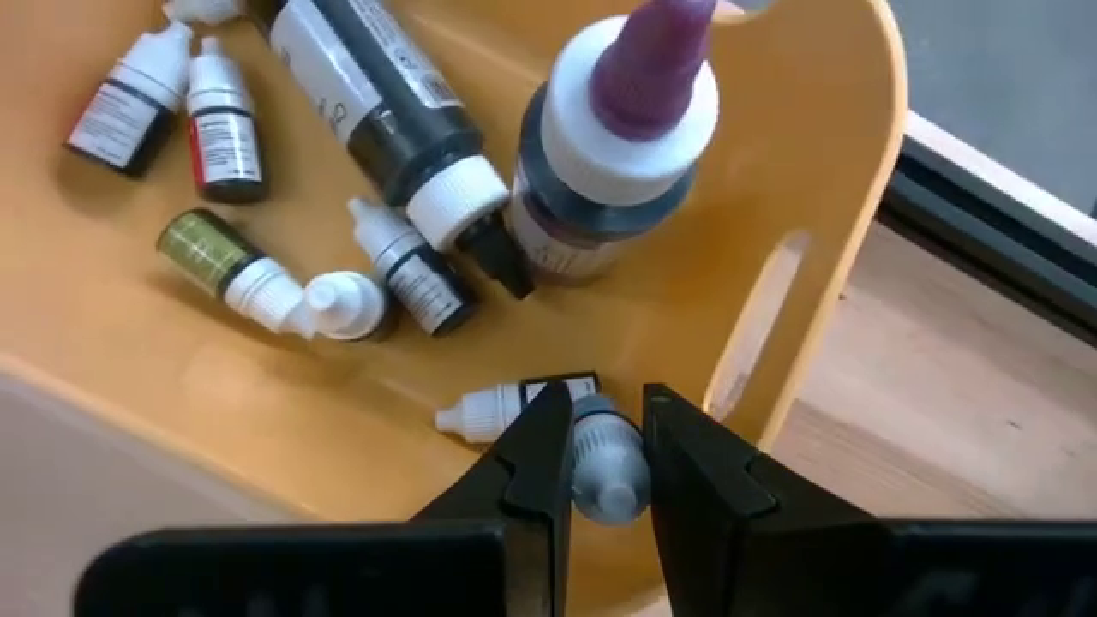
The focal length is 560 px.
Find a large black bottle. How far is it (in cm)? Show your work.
Pixel: (389, 108)
Edges: (348, 149), (428, 59)
Size in pixels = sqrt((428 - 348)^2 + (149 - 59)^2) = 120 px
Real size: about 3.3 cm
Depth = focal length * real size / size in pixels = 560 * 3.3 / 120 = 15.4 cm
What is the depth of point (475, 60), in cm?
17.8
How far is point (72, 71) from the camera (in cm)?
15.2
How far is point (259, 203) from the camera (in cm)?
17.0
